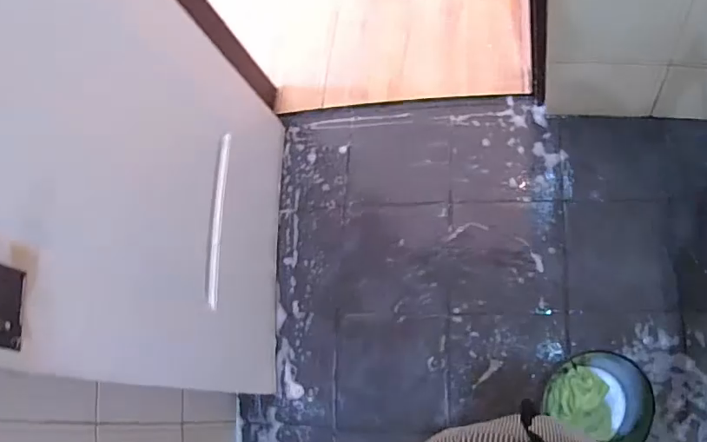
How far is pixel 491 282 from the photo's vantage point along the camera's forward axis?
52.33 inches

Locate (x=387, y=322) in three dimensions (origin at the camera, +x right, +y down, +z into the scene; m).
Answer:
(0.086, 0.258, 1.353)

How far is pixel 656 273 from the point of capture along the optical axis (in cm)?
120.5

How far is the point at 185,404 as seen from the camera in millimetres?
1227

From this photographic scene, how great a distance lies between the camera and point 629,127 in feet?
4.44

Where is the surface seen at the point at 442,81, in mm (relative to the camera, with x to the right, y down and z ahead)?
(250, -421, 1555)

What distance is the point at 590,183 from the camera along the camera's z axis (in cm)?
132.7

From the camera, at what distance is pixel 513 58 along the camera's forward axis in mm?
1537

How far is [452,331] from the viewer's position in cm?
130.1

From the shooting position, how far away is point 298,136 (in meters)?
1.71

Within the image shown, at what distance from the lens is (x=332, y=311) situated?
1437 mm
